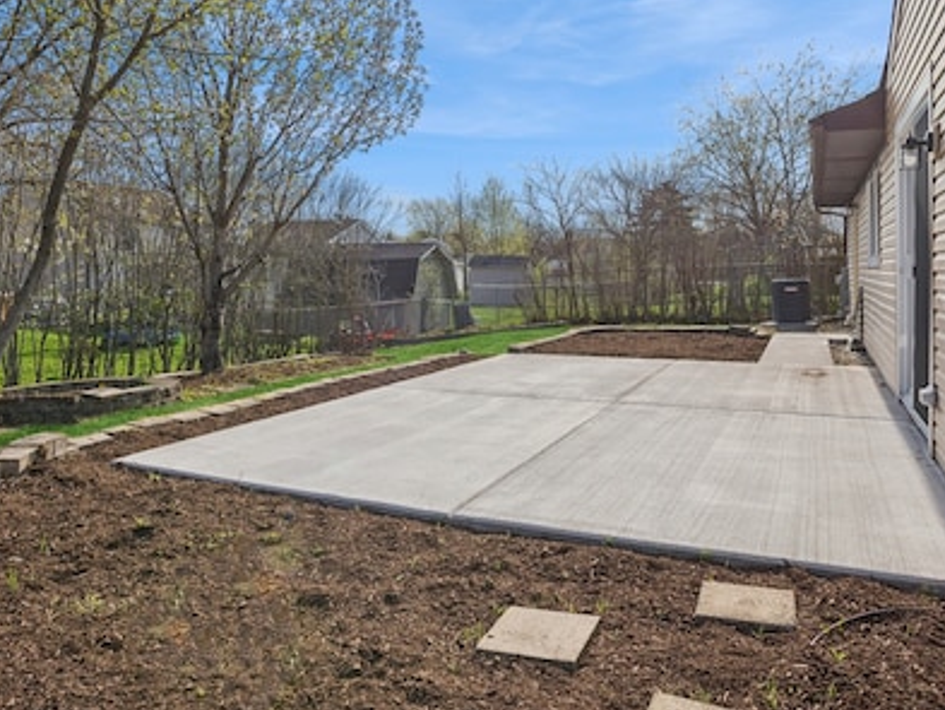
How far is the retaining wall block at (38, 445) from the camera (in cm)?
435.5
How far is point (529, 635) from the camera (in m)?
2.215
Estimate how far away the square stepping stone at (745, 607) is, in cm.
236.9
